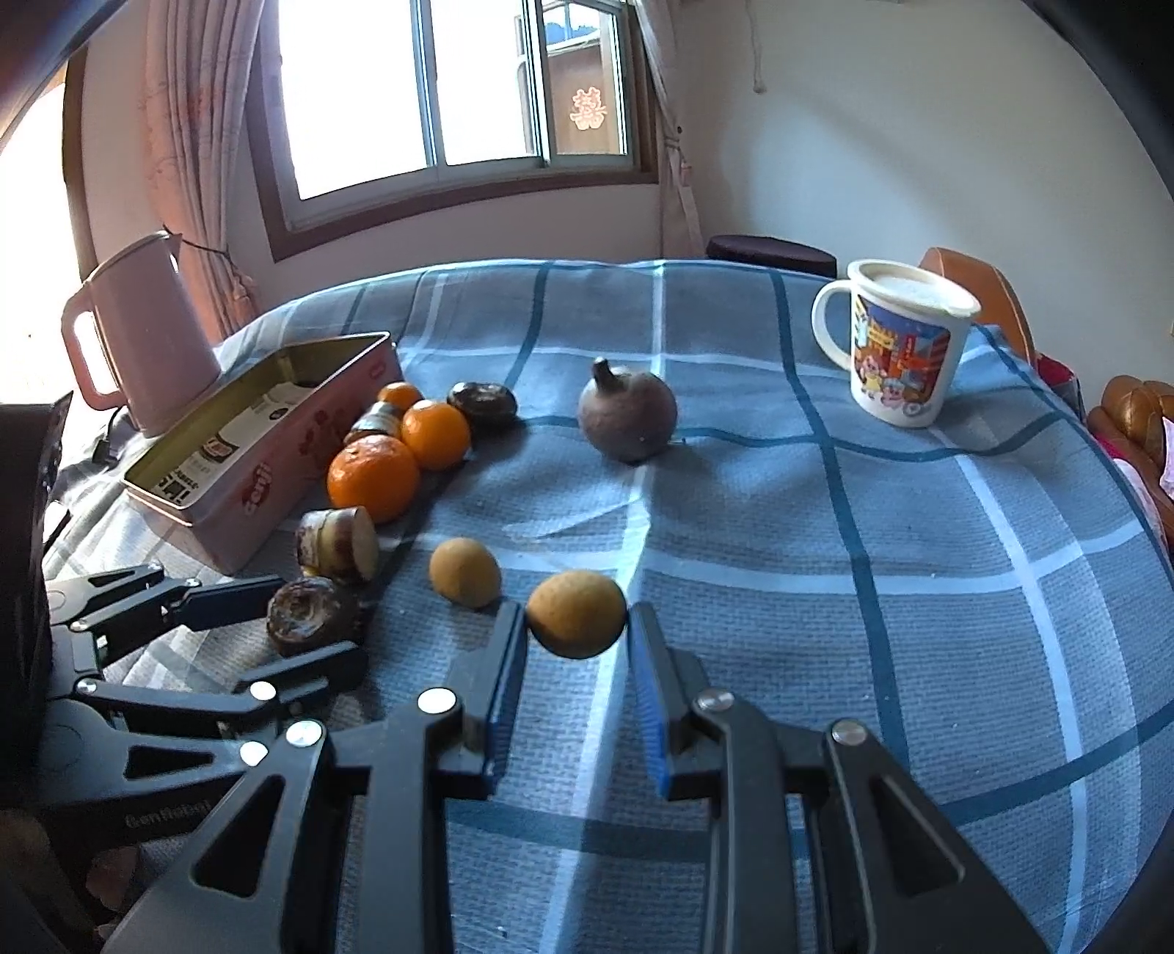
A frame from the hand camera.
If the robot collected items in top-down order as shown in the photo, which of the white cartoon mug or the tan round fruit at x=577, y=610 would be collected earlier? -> the white cartoon mug
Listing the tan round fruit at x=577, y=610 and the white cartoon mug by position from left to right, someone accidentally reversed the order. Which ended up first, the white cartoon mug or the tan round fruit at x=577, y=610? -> the white cartoon mug
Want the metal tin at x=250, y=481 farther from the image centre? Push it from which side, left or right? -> right
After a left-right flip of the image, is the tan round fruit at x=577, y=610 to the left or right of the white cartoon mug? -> right
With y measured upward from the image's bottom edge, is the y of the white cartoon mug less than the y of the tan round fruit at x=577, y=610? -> no
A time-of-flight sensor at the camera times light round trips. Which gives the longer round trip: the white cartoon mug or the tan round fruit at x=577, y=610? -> the white cartoon mug
